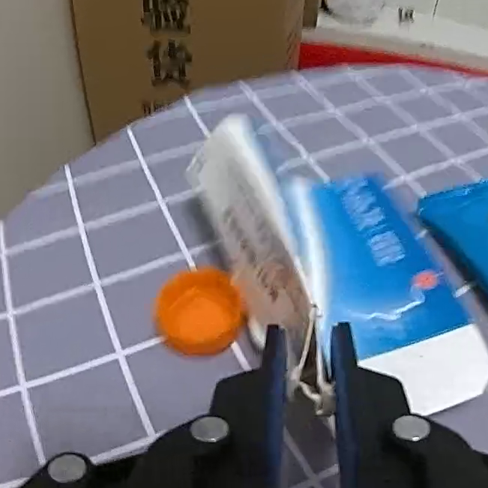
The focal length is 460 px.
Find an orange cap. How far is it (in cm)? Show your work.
Location: (199, 311)
Endpoints: (154, 311), (246, 311)
Size in pixels = 246 - 154 = 92 px
Physical size: about 3.2 cm
Depth = focal length * physical size / size in pixels = 460 * 3.2 / 92 = 16.0 cm
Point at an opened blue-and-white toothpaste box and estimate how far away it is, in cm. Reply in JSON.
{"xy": [375, 277], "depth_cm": 15.7}
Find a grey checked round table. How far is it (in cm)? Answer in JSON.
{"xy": [61, 397], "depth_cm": 13.2}
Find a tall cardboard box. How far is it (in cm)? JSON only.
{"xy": [181, 0], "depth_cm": 76.4}
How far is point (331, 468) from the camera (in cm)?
12.7
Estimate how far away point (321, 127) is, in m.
0.25
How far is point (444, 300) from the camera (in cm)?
14.7
